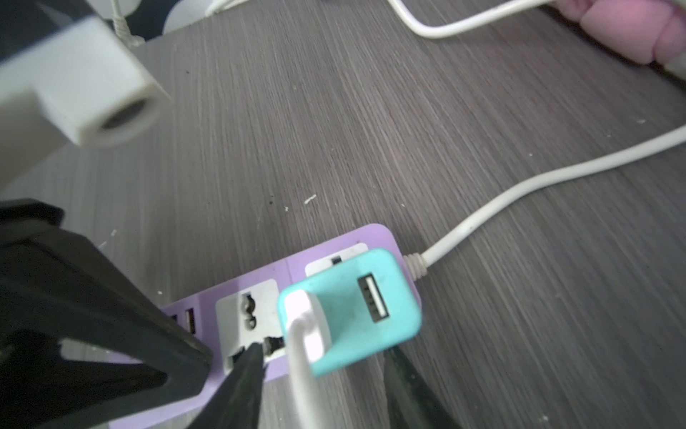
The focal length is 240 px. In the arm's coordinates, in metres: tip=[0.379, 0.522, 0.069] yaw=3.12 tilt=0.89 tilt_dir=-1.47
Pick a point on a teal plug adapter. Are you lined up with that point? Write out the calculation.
Teal plug adapter: at (363, 292)
Going straight down, the gripper lands at: (333, 353)
Gap right in the image ≈ 0.013 m
Gap up in the image ≈ 0.020 m
Image right, in the arm's axes = (cos(yaw), sin(yaw)) = (cos(3.12), sin(3.12)) = (-1.000, 0.022)
Image up, in the arm's axes = (-sin(yaw), cos(yaw)) = (-0.022, -1.000)
Move = gap right · image right + gap up · image up = 0.013 · (-1.000, 0.022) + 0.020 · (-0.022, -1.000) = (-0.013, -0.020) m
New position = tip + move = (0.379, 0.522) + (-0.013, -0.020) = (0.366, 0.502) m
Distance to move = √((-0.013)² + (-0.020)²) = 0.024 m
Lined up (within 0.02 m)? 0.024 ≥ 0.02, so no
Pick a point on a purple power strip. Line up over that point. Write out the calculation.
Purple power strip: at (287, 270)
Going straight down, the gripper lands at: (333, 353)
Gap right in the image ≈ -0.025 m
Gap up in the image ≈ 0.032 m
Image right, in the arm's axes = (cos(yaw), sin(yaw)) = (cos(3.12), sin(3.12)) = (-1.000, 0.022)
Image up, in the arm's axes = (-sin(yaw), cos(yaw)) = (-0.022, -1.000)
Move = gap right · image right + gap up · image up = -0.025 · (-1.000, 0.022) + 0.032 · (-0.022, -1.000) = (0.024, -0.033) m
New position = tip + move = (0.379, 0.522) + (0.024, -0.033) = (0.403, 0.489) m
Distance to move = √(0.024² + (-0.033)²) = 0.041 m
Lined up before the move (within 0.02 m)? 0.041 ≥ 0.02, so no
